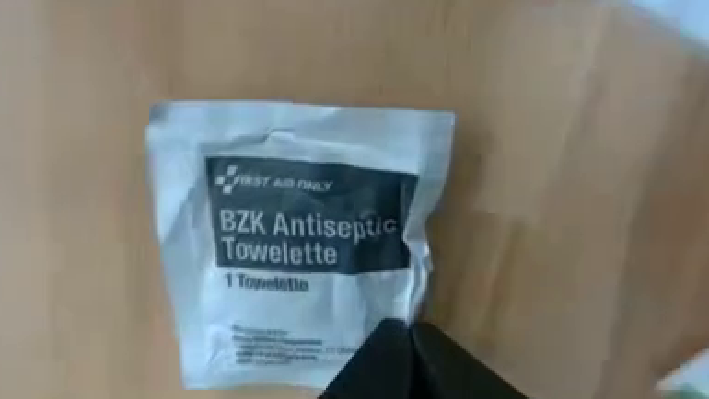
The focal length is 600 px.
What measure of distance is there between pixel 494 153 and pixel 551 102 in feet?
0.042

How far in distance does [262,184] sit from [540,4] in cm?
5.6

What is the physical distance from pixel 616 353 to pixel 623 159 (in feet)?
0.129

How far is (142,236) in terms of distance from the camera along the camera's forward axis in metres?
0.124

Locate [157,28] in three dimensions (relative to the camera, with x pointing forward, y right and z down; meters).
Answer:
(0.111, -0.036, -0.031)

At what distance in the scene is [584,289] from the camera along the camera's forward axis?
11.3 cm

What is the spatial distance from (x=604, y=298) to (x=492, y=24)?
0.055 meters

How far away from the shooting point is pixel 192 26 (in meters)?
0.110

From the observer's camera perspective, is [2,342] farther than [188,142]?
Yes

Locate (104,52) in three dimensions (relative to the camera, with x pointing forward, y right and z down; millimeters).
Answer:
(114, -47, -27)

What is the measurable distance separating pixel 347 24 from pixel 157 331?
7.6cm

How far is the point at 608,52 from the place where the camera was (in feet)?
0.332

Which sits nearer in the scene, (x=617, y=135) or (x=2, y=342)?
(x=617, y=135)

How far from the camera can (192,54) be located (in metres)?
0.112

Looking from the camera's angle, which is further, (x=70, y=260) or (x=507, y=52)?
(x=70, y=260)

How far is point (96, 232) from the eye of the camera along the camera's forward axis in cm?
12.5

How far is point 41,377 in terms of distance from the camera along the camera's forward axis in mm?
138

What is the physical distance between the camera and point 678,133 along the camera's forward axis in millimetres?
103

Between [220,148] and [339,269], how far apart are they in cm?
3.1

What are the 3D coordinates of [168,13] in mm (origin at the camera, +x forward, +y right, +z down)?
(110, -33, -33)

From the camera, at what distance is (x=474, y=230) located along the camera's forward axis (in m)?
0.113
